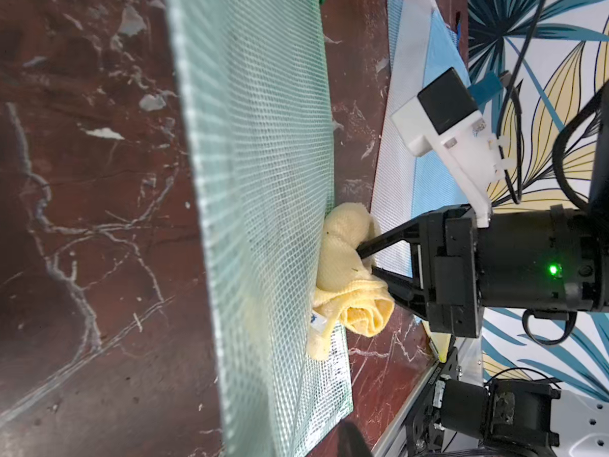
Prompt: Find the distance between the spot at pixel (448,313) and the camera. (Unit: millimeters) Leave out the unit.
Response: 200

Prompt: Along the viewing direction, how far away is the spot at pixel (134,150) (millimeters)? Leave out the unit.
Response: 154

Prompt: Need to know the nearer one: the spot at pixel (545,63) or the spot at pixel (384,117).
Response: spot at pixel (384,117)

Prompt: Between the spot at pixel (545,63) and the spot at pixel (122,67), what's the distance (millimeters)? Leave out the unit.
Response: 698

